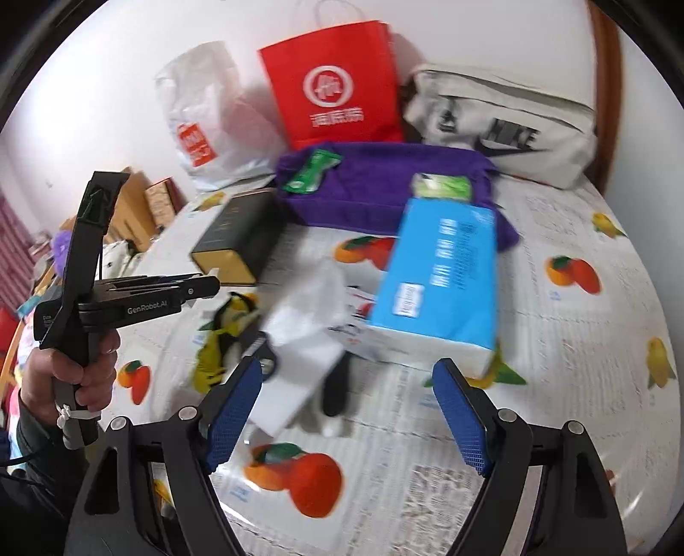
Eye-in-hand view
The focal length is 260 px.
Q: how far the bag at [308, 317] from the blue tissue pack at [440, 278]
A: 0.10 metres
B: 0.17 metres
A: A
Q: Let me check the distance from point [370, 371] to point [322, 102].
A: 0.45 metres
B: 0.07 metres
C: 0.24 metres
D: 0.12 metres
A: A
Q: How far back from the lens is the bag at [308, 317]?
A: 0.36 metres
B: 0.18 metres
A: B
Q: How far away does the blue tissue pack at [440, 278] sit from the point where this was shot?
A: 0.37 metres
B: 0.18 metres
C: 0.09 metres
A: B
Q: What's the camera's distance to point [467, 417]?
A: 0.07 metres
B: 0.04 metres
C: 0.02 metres
A: A
Q: Guess how far point [131, 227] is from the lens.
A: 0.39 metres
B: 3.15 metres
C: 0.79 metres
D: 1.58 metres
A: C
Q: Point [426, 422] is how far from the camera?
A: 0.17 metres
B: 0.11 metres
A: A
Q: Distance of point [370, 371] from the lens?
A: 0.21 metres
B: 0.37 metres
A: A
